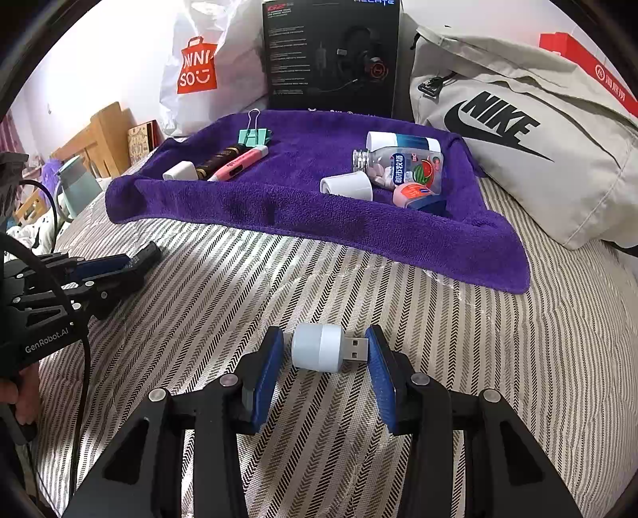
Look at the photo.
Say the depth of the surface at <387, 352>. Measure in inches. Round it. About 4 in.
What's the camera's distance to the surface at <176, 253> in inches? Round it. About 7 in.
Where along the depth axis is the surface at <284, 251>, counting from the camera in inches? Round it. About 7 in.
